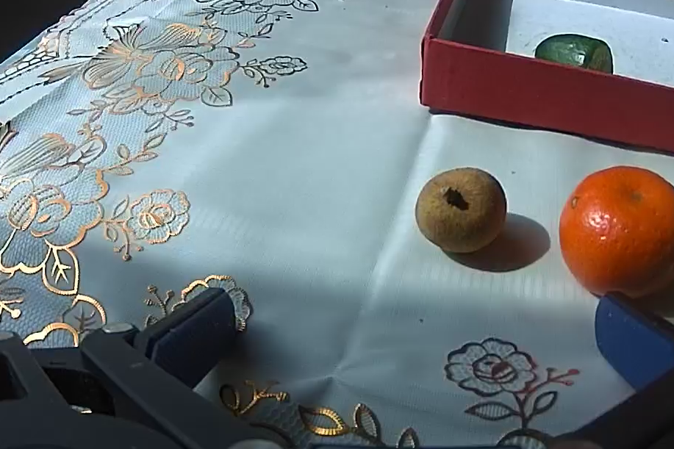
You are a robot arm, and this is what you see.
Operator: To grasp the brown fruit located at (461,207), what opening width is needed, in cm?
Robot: 2.9 centimeters
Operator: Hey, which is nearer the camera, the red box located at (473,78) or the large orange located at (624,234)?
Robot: the large orange
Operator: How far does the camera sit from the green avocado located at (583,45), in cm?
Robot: 24.7 centimeters
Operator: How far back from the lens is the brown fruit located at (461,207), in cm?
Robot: 16.8 centimeters
